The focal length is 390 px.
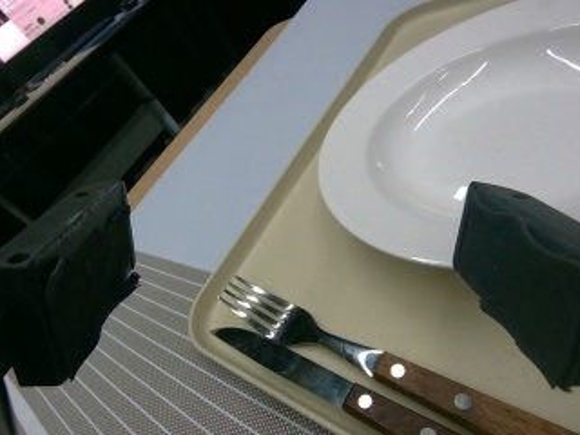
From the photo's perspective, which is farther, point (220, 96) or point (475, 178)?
point (220, 96)

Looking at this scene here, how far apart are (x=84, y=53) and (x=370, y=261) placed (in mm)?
1392

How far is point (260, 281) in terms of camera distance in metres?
0.261

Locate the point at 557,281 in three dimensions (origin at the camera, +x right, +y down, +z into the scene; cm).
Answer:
(4.7, 1.1, 7.2)

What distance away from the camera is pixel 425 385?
0.527 feet

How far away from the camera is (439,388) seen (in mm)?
158

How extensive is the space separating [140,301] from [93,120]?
1596mm

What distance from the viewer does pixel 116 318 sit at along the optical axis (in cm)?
31.8

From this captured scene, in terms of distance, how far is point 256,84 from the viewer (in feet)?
1.667

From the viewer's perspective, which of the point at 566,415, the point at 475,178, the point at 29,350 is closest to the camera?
the point at 29,350

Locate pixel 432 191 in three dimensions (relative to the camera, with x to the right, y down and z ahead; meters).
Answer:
(0.083, -0.015, 0.235)

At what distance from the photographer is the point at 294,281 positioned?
24.6cm

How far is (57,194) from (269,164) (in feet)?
4.923

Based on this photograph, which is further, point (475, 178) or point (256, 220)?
point (256, 220)

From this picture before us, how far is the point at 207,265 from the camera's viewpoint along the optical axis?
30.6 cm

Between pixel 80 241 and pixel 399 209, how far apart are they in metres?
0.167

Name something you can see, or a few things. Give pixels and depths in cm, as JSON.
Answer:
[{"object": "plate", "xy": [517, 109], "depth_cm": 25.2}, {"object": "fork", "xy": [281, 319], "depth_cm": 22.8}]

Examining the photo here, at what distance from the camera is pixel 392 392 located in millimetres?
173
